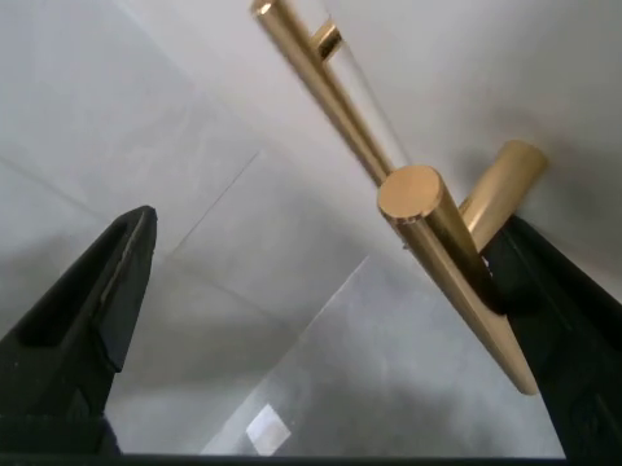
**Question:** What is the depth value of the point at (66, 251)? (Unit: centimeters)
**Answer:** 56.9

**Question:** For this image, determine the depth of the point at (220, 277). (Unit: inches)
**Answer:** 28.7

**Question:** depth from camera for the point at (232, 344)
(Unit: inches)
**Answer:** 33.4

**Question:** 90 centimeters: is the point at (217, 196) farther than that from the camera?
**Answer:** No

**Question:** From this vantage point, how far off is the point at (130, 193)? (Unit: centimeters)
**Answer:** 56.8

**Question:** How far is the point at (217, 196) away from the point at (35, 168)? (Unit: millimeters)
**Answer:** 241

